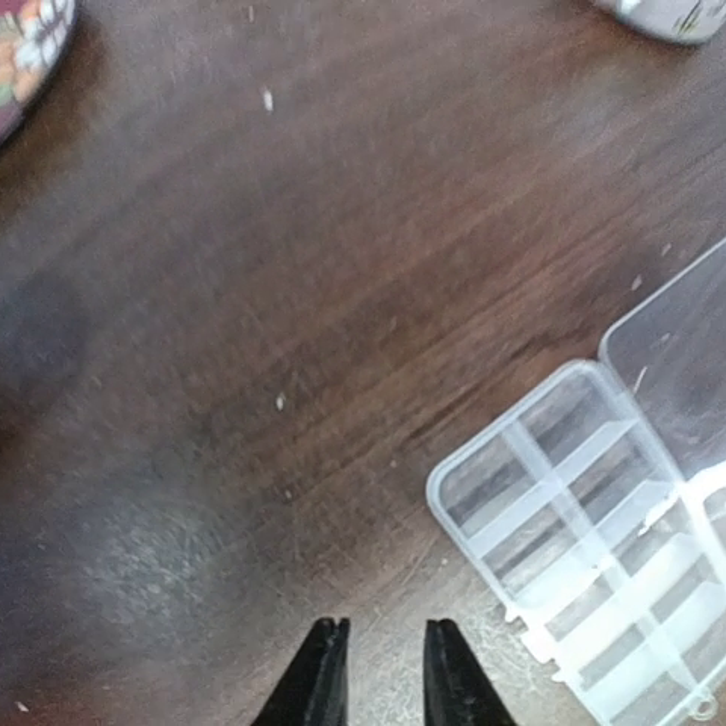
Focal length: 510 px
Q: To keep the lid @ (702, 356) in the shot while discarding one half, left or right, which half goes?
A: Left.
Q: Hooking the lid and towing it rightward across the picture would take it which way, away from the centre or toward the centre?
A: Away from the centre.
